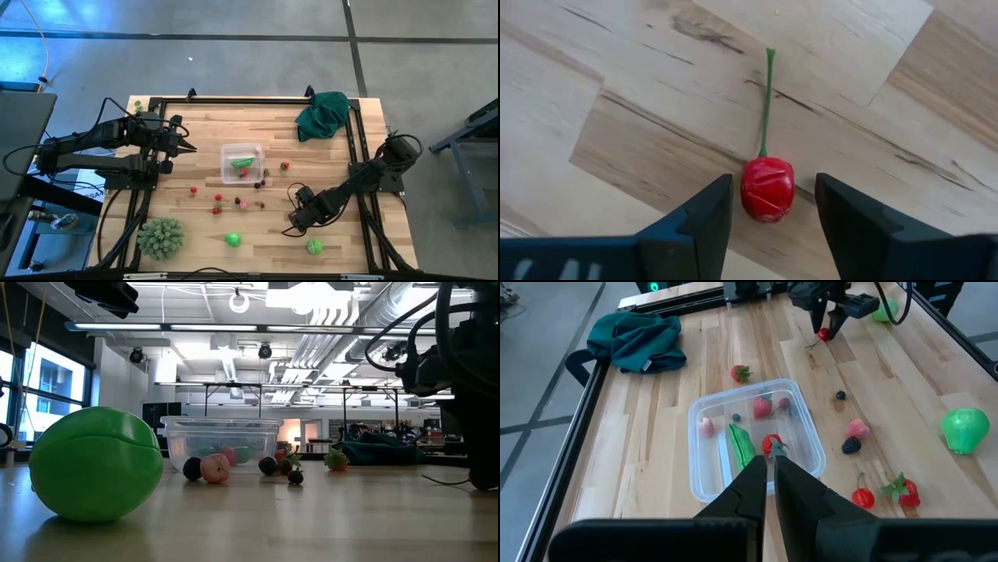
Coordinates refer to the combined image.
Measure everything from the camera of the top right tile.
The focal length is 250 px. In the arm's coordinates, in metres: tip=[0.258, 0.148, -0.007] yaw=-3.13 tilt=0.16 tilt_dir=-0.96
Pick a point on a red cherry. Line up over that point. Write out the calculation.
Red cherry: pixel (767, 189)
Where the gripper would land: (778, 183)
Gap right in the picture ≈ -0.005 m
Gap up in the picture ≈ 0.002 m
Picture right, in the arm's axes = (cos(yaw), sin(yaw)) = (cos(-3.13), sin(-3.13)) = (-1.000, -0.012)
Picture up, in the arm's axes = (-sin(yaw), cos(yaw)) = (0.012, -1.000)
Move = gap right * picture right + gap up * picture up = -0.005 * (-1.000, -0.012) + 0.002 * (0.012, -1.000) = (0.005, -0.002) m
Target = tip + move = (0.258, 0.148) + (0.005, -0.002) = (0.263, 0.146) m
Distance to move = sqrt(0.005^2 + (-0.002)^2) = 0.005 m
Lined up to begin with (within 0.02 m)? 0.005 < 0.02, so yes
